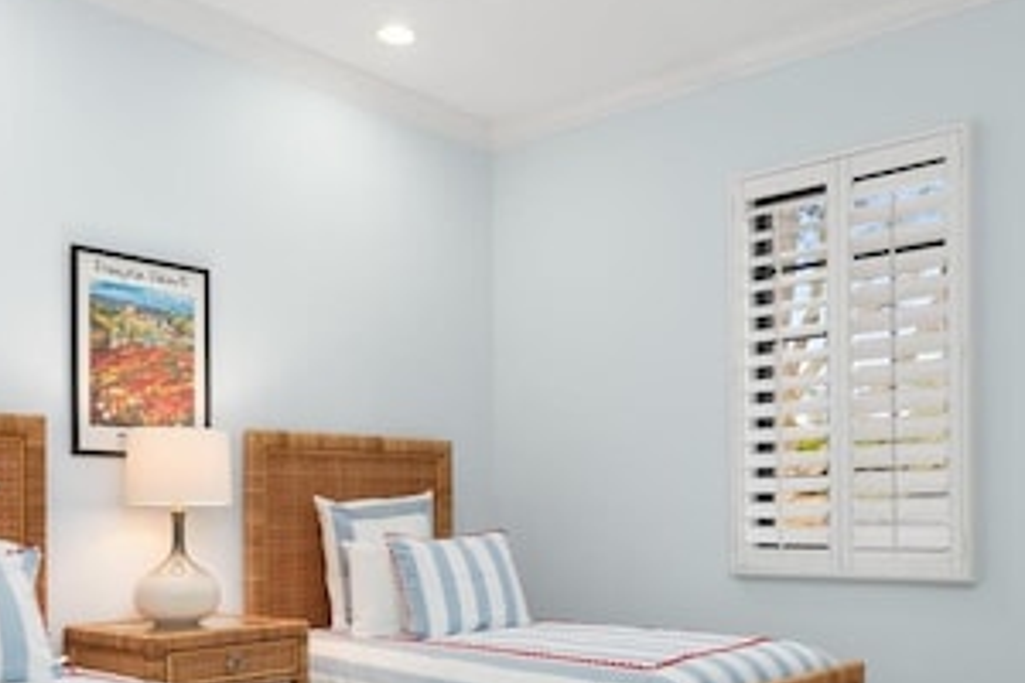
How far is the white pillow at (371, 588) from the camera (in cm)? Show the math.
Edges: (373, 538), (377, 638)
True span ≈ 38.3 cm
Apparent span = √((377 - 373)² + (638 - 538)²) = 100 px
Focal length ≈ 1150 px
Depth = focal length × true span / apparent span = 1150 × 38.3 / 100 = 440.4 cm
